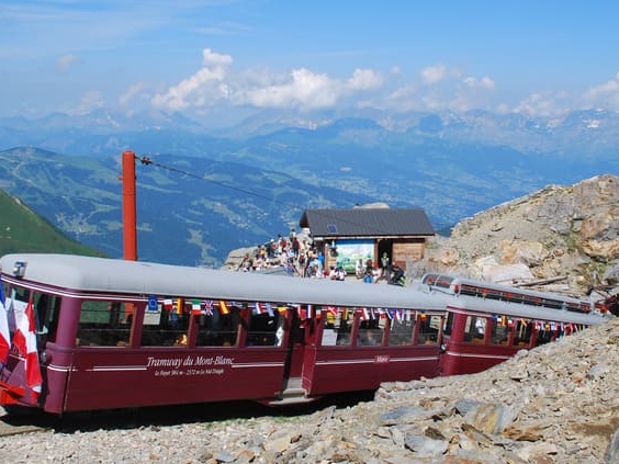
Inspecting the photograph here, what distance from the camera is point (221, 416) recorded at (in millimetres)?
17566

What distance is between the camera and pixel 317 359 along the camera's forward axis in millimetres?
18285

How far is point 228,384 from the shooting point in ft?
54.5

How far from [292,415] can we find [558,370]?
640cm

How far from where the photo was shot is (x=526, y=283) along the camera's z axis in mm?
34602

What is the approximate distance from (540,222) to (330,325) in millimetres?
23219

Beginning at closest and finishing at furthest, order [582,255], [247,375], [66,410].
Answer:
[66,410] → [247,375] → [582,255]

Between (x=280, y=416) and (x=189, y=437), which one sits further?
(x=280, y=416)

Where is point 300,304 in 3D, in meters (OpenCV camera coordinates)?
(-0.21, 1.65, 17.63)

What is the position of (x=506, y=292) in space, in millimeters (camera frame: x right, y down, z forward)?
(6081, 1866, 23899)

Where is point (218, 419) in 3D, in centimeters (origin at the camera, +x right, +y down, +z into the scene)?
(-202, 418, 1727)

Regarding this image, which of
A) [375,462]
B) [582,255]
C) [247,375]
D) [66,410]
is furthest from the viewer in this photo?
[582,255]

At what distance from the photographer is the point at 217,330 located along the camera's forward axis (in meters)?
16.4

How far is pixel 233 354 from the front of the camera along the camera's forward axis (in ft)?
54.4

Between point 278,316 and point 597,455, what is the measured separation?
8282mm

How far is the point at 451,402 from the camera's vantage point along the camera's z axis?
1520 cm

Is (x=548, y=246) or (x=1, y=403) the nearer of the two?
(x=1, y=403)

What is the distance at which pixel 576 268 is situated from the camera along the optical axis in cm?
3562

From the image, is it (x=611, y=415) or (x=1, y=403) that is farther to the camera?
(x=1, y=403)

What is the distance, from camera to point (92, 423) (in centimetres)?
1547

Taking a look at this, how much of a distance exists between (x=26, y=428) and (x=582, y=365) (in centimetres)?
1094

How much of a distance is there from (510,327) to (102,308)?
1370 cm

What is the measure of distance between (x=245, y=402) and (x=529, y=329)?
33.6 ft
